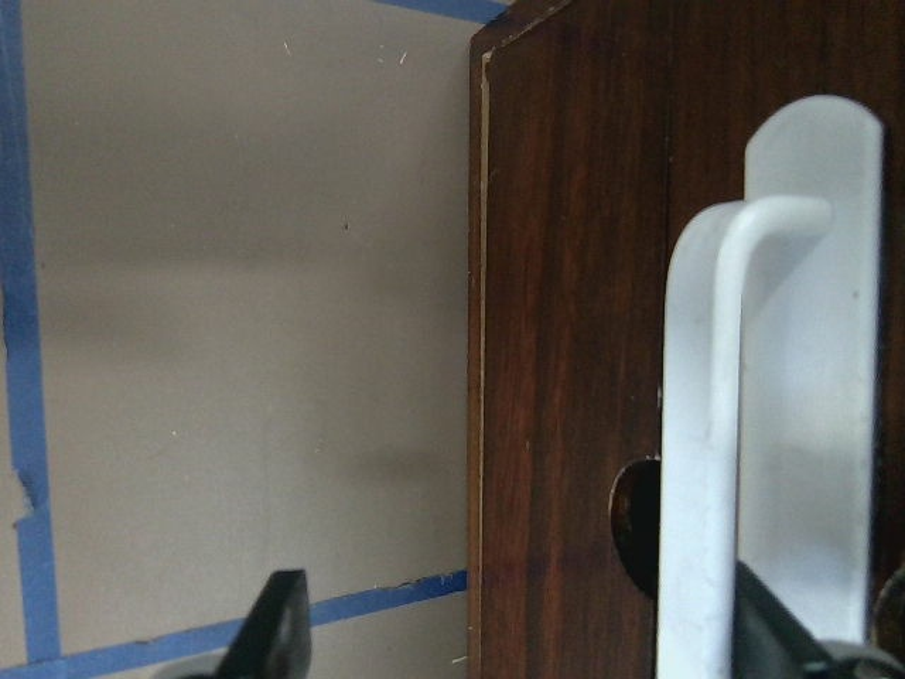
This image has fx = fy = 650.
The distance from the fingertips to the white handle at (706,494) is 6.1 cm.
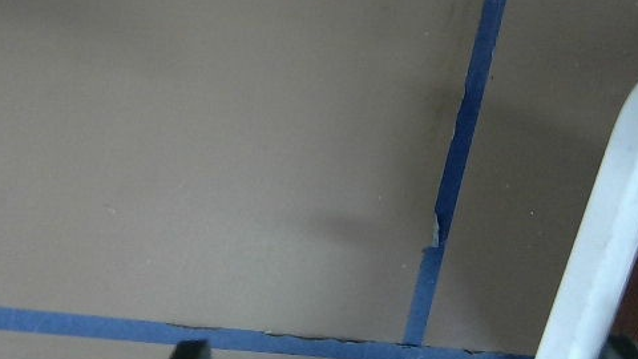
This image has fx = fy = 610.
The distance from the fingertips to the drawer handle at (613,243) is 6.2 cm.
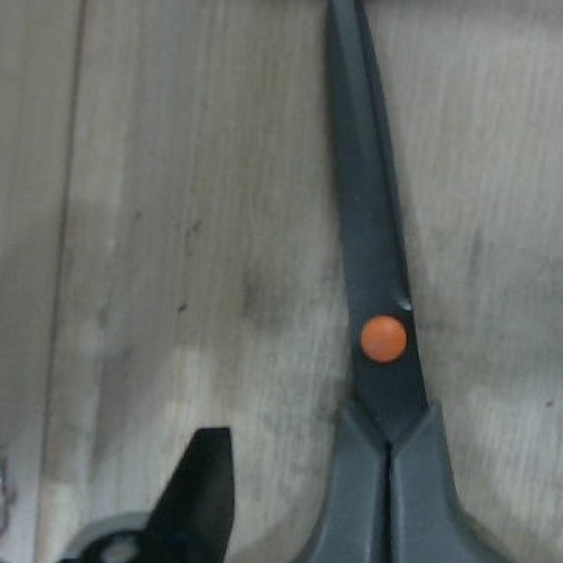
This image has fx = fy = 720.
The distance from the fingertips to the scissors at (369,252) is 5.8 cm.
